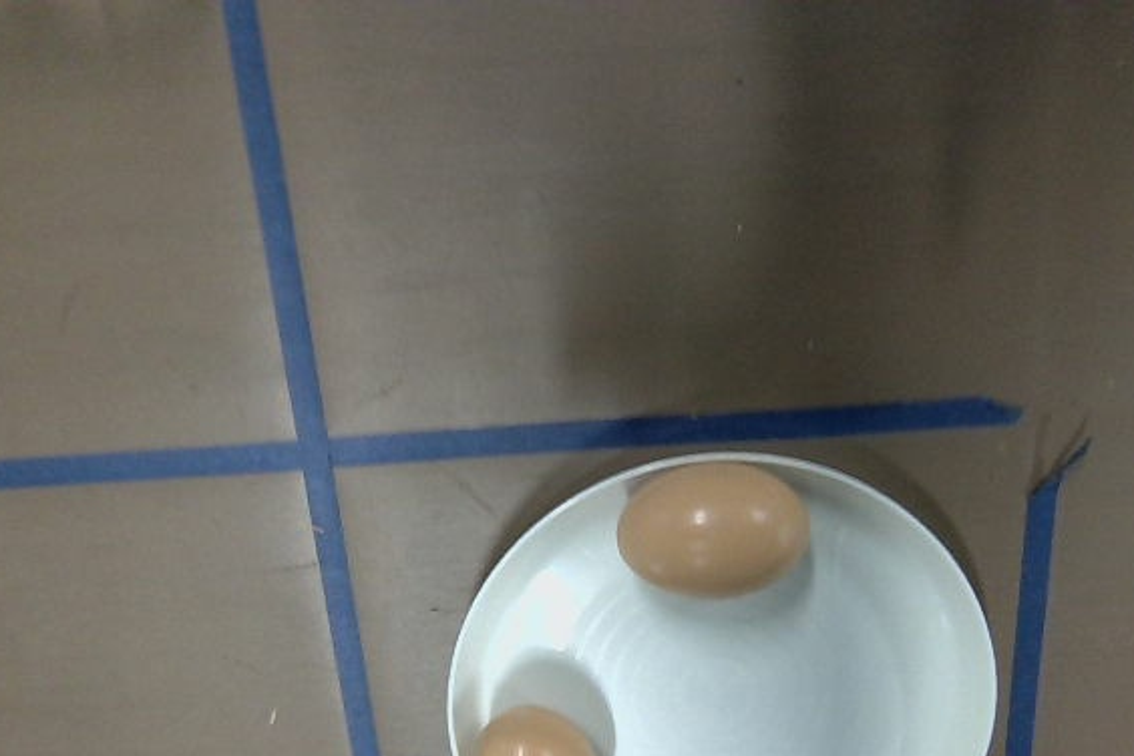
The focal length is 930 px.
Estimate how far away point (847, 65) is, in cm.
27.2
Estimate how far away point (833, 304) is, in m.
0.294
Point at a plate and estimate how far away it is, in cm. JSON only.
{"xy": [799, 746], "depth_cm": 33.5}
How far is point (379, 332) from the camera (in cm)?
29.6
